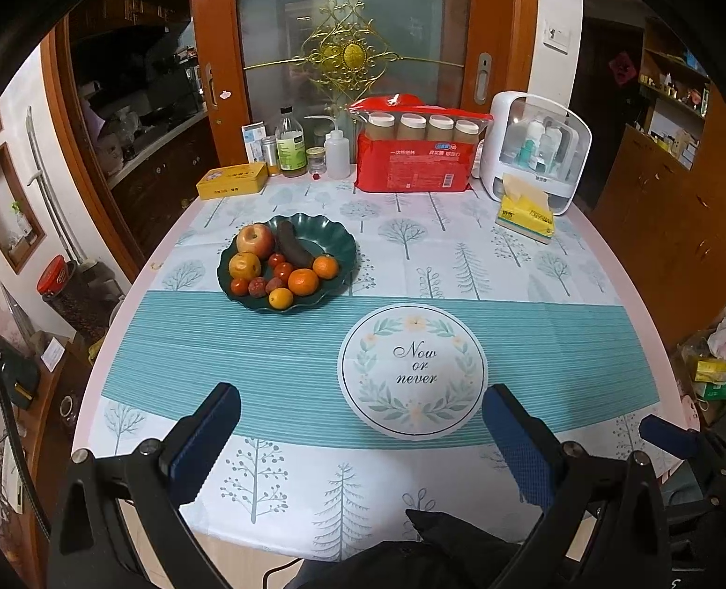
[request] If I'm looking through this camera, how far away is the yellow tissue pack at x=526, y=217 (centimeters)? Round it. Number only.
[reply] 54
[request] Estimate how far from the lens the dark green scalloped plate at x=341, y=243 is. Measure in centimeters. Round it. Number only.
[reply] 51
[request] How far away from the viewer does the white storage box at x=533, y=151 sit (centimeters)? Round it. Number only.
[reply] 58
